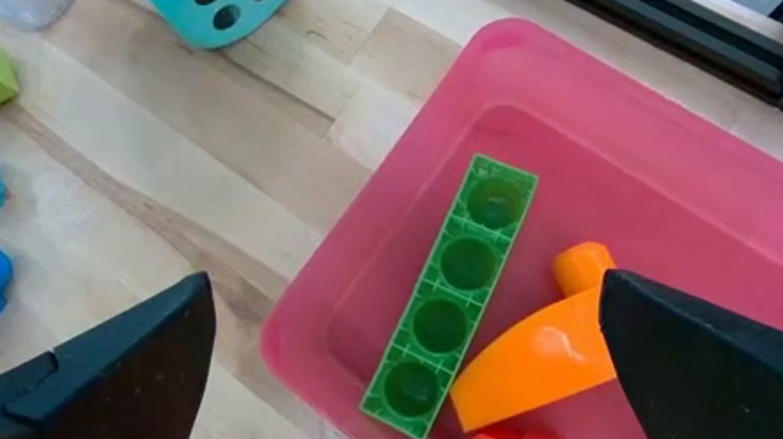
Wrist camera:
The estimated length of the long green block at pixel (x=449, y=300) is 12.6 centimeters.
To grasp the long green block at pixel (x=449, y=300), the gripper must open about 3.2 centimeters.
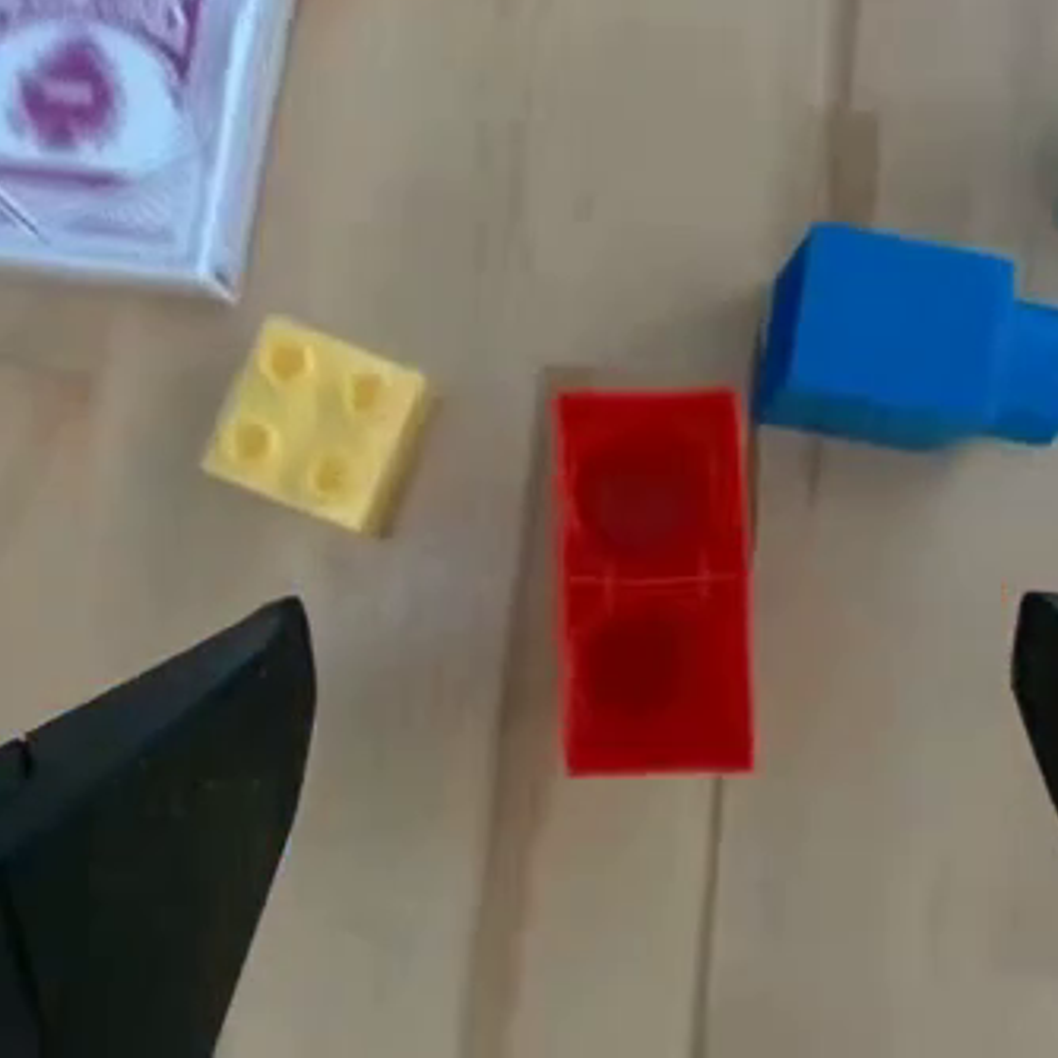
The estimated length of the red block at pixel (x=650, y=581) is 6.3 centimeters.
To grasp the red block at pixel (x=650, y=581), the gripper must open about 3.2 centimeters.
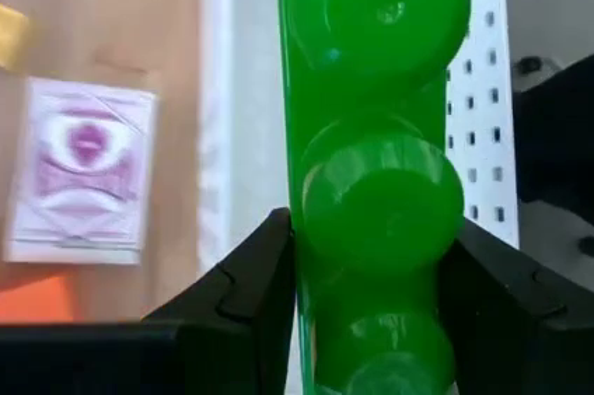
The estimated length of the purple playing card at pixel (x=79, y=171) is 9.8 centimeters.
